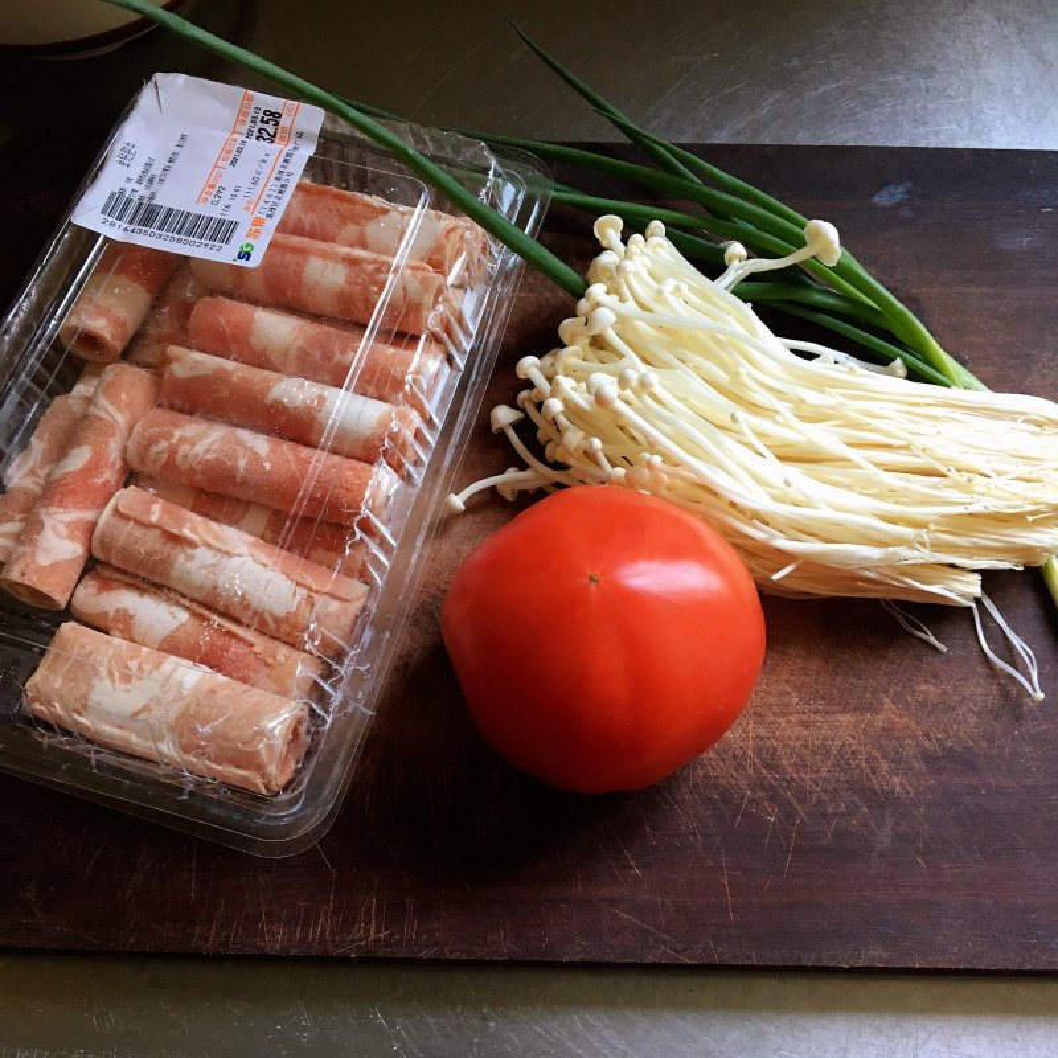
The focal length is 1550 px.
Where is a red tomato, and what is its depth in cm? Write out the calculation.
Location: (603, 639)
Endpoints: (445, 644), (762, 631)
Apparent size = sqrt((762 - 445)**2 + (644 - 631)**2) = 317 px
Real size ~ 8.3 cm
Depth = focal length * real size / apparent size = 1550 * 8.3 / 317 = 40.6 cm
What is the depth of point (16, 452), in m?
0.464
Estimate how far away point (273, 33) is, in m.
0.615
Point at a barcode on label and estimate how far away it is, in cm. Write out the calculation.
Location: (167, 218)
Endpoints: (103, 204), (233, 234)
Apparent size = sqrt((233 - 103)**2 + (234 - 204)**2) = 133 px
Real size ~ 4.0 cm
Depth = focal length * real size / apparent size = 1550 * 4.0 / 133 = 46.6 cm
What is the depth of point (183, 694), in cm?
42.5
